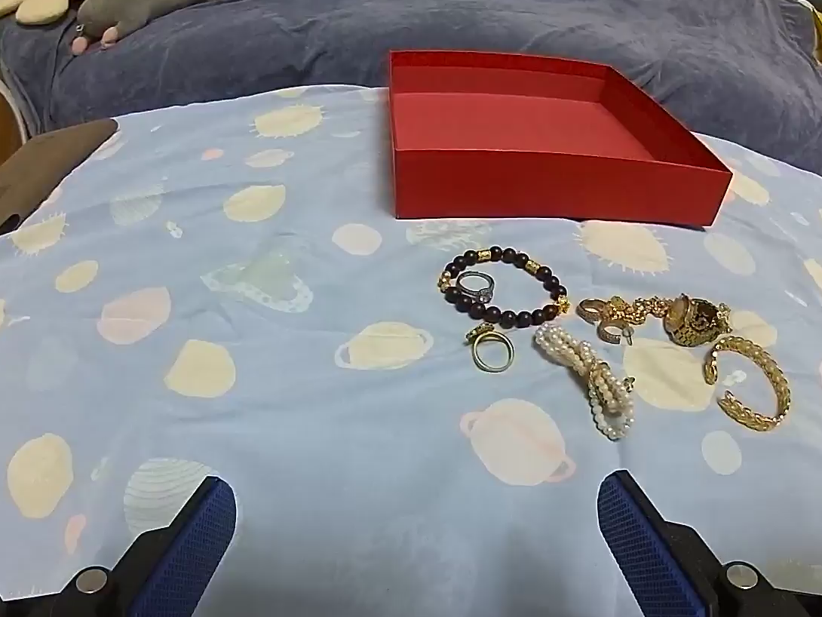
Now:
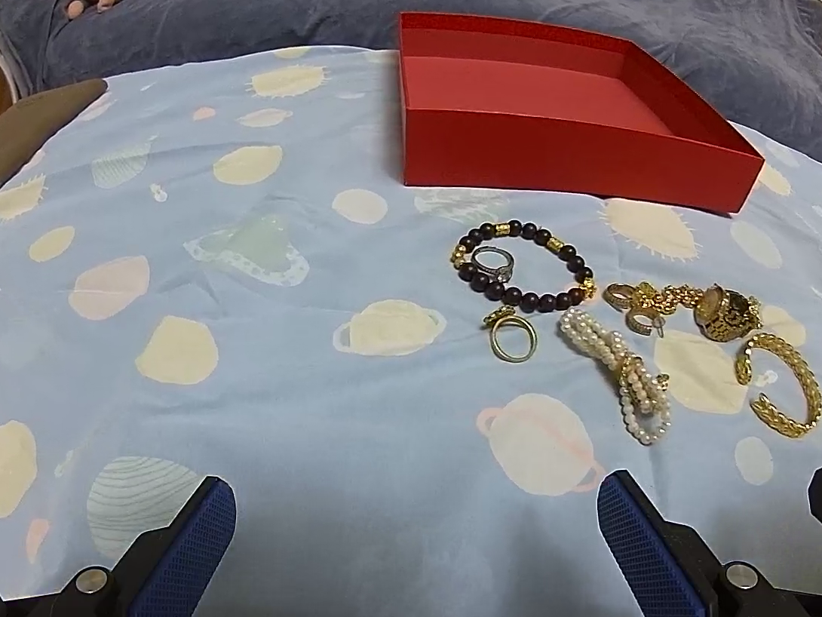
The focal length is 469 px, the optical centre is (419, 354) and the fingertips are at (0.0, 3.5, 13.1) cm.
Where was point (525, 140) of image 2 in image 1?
[506, 173]
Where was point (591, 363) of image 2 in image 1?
[564, 370]
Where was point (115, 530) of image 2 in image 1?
[150, 520]
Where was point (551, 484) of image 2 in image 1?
[527, 476]
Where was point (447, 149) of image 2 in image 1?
[434, 185]
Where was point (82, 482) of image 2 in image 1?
[117, 482]
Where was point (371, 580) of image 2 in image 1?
[366, 562]
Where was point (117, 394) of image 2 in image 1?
[145, 407]
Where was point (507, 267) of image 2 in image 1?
[488, 289]
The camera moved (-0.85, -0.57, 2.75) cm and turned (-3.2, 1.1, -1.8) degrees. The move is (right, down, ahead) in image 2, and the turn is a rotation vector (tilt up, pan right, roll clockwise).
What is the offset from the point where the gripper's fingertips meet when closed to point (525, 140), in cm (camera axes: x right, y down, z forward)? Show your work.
Same point in image 1: (506, 173)
Lens distortion: too large to triangulate
Depth ≈ 23.3 cm
Right of the camera ≈ 5.8 cm
Down from the camera ≈ -11.7 cm
From the fingertips = (right, down, depth) - fingertips = (5.8, -11.7, 23.3) - (0.0, 3.5, 13.1) = (5.8, -15.2, 10.2) cm
Would the fingertips close on that exact spot? no
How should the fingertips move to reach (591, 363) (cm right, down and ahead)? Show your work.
Same point in image 1: (564, 370)
Lens distortion: too large to triangulate
Depth ≈ 19.1 cm
Right of the camera ≈ 7.4 cm
Down from the camera ≈ 0.4 cm
From the fingertips = (right, down, depth) - fingertips = (7.4, 0.4, 19.1) - (0.0, 3.5, 13.1) = (7.4, -3.1, 6.0) cm
Would the fingertips close on that exact spot? no
